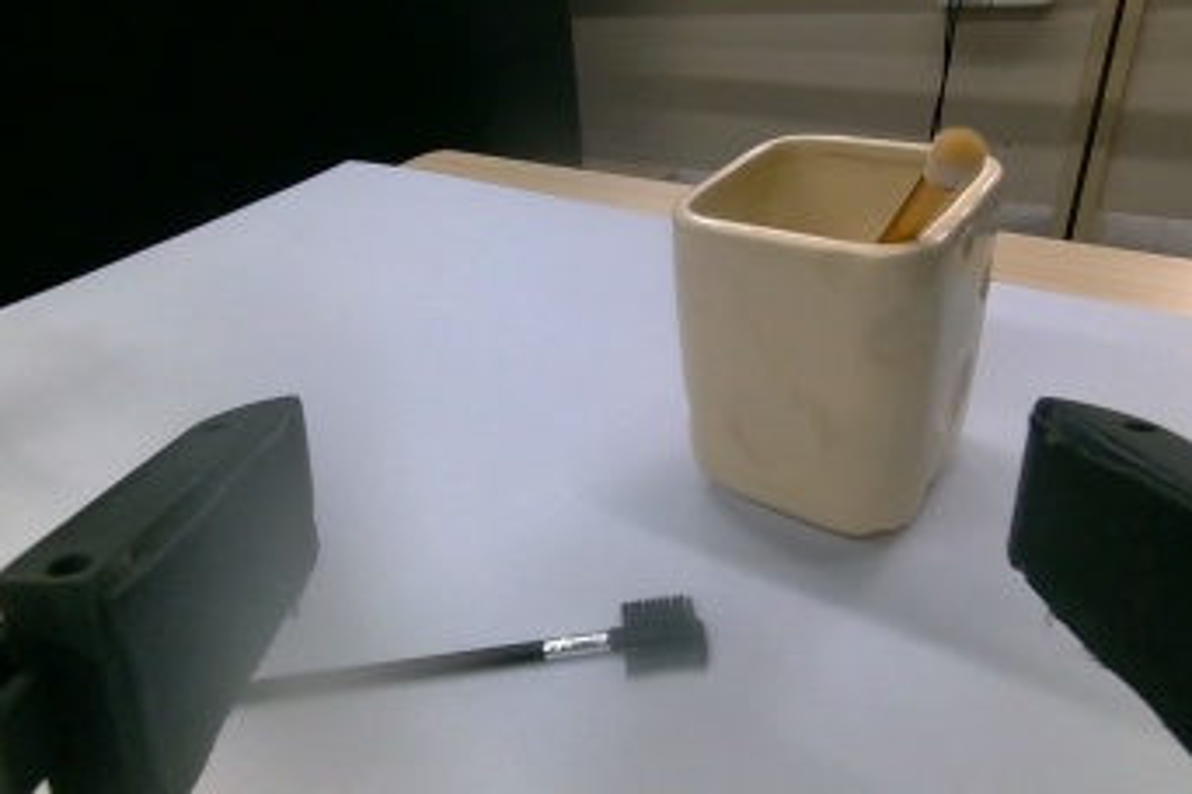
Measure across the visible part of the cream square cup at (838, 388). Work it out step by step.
Real size ~ 13.4 cm
Edges: (838, 137), (838, 531)
Size in the image = 531 - 137 = 394 px
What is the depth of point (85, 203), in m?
0.987
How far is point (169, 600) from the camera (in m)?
0.063
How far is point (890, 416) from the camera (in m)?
0.217
